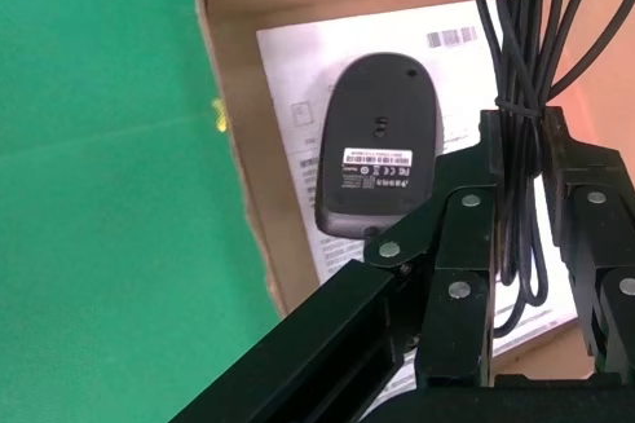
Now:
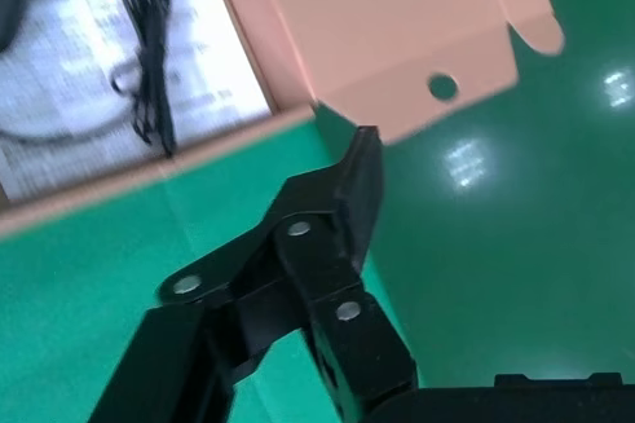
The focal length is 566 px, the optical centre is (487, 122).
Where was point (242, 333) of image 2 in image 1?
on the gripper
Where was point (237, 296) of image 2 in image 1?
on the gripper
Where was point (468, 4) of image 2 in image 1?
out of view
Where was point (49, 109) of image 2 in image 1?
hidden
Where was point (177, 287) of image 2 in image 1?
on the gripper
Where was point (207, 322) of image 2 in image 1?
on the gripper
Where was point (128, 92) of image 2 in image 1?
hidden
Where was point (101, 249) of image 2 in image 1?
out of view
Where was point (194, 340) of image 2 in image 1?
on the gripper
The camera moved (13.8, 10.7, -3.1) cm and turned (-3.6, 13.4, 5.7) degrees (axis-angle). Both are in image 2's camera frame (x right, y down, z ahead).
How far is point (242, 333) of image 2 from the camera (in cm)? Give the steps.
Same point in image 1: it moves with the camera, so can't triangulate
Estimated depth ~ 10.1 cm
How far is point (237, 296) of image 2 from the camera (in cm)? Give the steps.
Same point in image 1: it moves with the camera, so can't triangulate
Estimated depth ~ 9.8 cm
